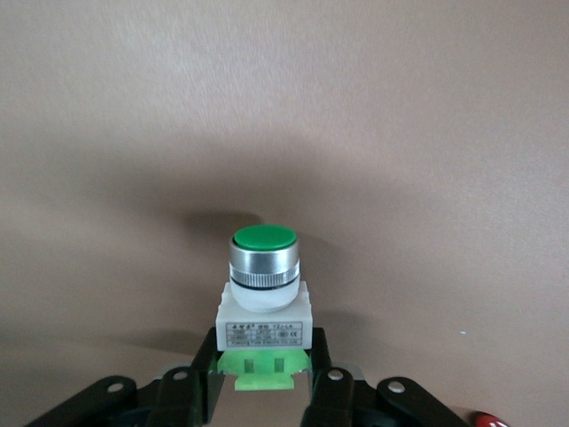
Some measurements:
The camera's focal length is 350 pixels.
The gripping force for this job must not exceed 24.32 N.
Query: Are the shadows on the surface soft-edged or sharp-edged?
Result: Soft-edged
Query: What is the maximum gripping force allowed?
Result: The maximum gripping force allowed is 24.32 N.
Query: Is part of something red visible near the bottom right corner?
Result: Yes, partly in view
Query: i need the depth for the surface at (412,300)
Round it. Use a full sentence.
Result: Seen from the camera, the surface at (412,300) lies at a depth of 7 inches.
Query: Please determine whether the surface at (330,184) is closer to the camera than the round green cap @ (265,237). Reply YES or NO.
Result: NO
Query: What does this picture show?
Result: A push button with a green top, a silver ring and a white body is held between black gripper fingers above a plain beige surface.
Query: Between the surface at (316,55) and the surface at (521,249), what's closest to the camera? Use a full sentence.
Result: Between the surface at (316,55) and the surface at (521,249), the one more in the foreground is the surface at (316,55).
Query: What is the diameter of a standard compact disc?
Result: A standard compact disc is 12 centimetres in diameter.
